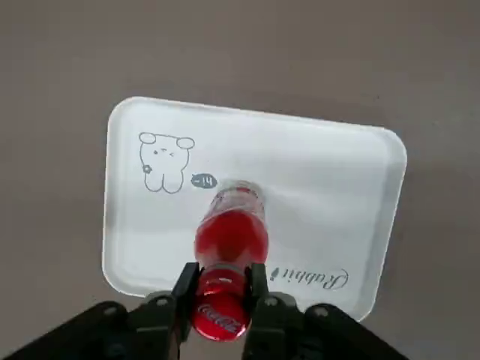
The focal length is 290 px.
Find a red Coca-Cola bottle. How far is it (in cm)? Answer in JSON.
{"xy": [232, 238], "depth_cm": 17.9}
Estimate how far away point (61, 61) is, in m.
0.301
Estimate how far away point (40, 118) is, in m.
0.313
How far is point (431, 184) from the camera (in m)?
0.305
